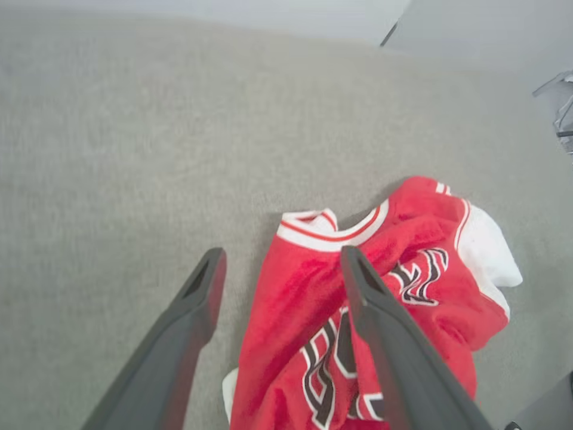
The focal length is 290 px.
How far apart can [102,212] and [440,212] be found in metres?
0.294

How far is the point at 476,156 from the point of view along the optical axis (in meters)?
0.375

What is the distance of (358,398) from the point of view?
15.6 centimetres

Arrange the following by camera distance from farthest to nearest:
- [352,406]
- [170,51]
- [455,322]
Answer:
[170,51], [455,322], [352,406]

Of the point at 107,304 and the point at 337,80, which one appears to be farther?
the point at 337,80

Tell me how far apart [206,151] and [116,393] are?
0.215 metres

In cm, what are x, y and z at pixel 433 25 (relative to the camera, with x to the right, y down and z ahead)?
(34.9, -45.0, 67.0)

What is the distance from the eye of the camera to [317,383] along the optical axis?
0.169 metres

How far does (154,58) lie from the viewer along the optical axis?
0.897 feet

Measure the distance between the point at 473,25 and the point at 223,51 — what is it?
28.17 inches

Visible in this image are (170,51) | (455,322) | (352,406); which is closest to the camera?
(352,406)

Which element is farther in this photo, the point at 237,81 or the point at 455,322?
the point at 237,81

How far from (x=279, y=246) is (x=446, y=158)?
25.3 cm

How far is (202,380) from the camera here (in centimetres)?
19.4

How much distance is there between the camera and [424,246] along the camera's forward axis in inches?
9.77

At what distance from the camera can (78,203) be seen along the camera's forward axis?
203mm

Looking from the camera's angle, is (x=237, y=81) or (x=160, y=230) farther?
(x=237, y=81)

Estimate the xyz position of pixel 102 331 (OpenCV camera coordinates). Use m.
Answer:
(-0.116, 0.073, 0.183)

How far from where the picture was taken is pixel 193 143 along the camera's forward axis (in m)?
0.249

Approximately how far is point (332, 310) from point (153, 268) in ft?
0.419

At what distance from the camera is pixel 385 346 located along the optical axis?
70 mm

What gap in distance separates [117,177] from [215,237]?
0.086 metres

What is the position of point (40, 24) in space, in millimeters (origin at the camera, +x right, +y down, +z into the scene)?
(-228, -177, 254)
